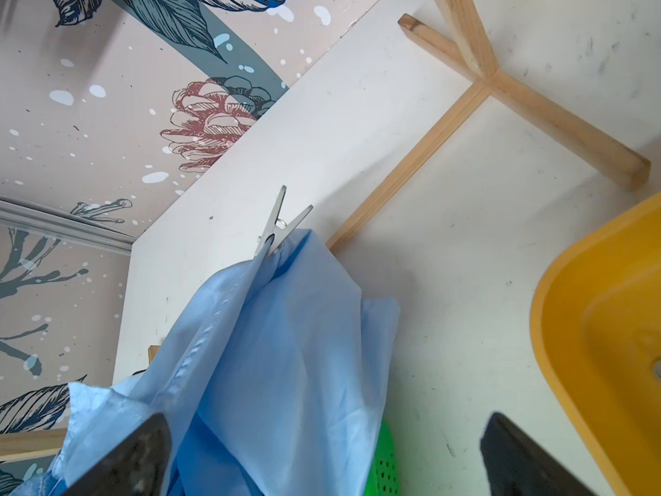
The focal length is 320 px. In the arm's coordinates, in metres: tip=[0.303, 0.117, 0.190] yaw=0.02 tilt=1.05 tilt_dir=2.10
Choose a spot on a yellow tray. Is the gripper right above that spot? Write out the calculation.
Yellow tray: pixel (630, 303)
Going straight down, the gripper lands at: (491, 408)
Gap right in the picture: about 0.087 m
Gap up in the picture: about 0.054 m
Picture right, in the arm's axes = (cos(yaw), sin(yaw)) = (cos(0.02), sin(0.02)) = (1.000, 0.020)
Picture up, in the arm's axes = (-sin(yaw), cos(yaw)) = (-0.020, 1.000)
Move = gap right * picture right + gap up * picture up = 0.087 * (1.000, 0.020) + 0.054 * (-0.020, 1.000) = (0.086, 0.056) m
Target = tip + move = (0.303, 0.117) + (0.086, 0.056) = (0.389, 0.173) m
Length of the move = sqrt(0.086^2 + 0.056^2) = 0.103 m
Lined up (within 0.02 m)? 0.103 >= 0.02, so no
